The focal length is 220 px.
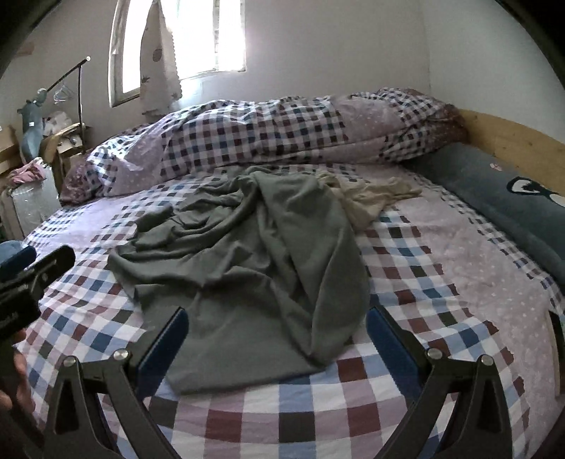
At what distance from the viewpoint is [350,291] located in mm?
215

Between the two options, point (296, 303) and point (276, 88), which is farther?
point (276, 88)

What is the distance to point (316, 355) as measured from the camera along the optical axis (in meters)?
0.163

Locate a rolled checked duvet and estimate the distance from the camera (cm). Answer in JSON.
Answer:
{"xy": [268, 134], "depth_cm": 65.3}

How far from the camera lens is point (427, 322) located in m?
0.202

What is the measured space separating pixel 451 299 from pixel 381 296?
0.115m

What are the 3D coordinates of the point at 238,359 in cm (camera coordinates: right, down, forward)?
(-3.4, 9.6, 16.3)

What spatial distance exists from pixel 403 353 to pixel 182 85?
1.438 meters

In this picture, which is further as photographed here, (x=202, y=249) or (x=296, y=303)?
(x=202, y=249)

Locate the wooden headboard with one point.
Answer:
[509, 138]

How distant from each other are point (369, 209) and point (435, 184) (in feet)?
1.726

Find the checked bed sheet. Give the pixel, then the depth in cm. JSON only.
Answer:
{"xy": [424, 282], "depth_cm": 25.9}

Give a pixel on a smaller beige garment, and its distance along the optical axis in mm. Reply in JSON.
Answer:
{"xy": [367, 198], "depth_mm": 429}

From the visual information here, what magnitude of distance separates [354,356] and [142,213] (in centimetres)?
51.8

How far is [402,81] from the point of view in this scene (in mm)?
881

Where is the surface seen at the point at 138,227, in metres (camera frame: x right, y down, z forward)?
(-0.261, -0.031, 0.344)

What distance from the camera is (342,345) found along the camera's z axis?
17.7 cm

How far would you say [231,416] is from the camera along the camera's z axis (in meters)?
0.117

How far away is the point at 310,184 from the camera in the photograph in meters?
0.296

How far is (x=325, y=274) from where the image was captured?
220 mm

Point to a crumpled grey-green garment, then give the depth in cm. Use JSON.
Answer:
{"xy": [247, 261], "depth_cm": 25.7}

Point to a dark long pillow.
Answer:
(501, 198)

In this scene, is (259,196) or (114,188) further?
(114,188)
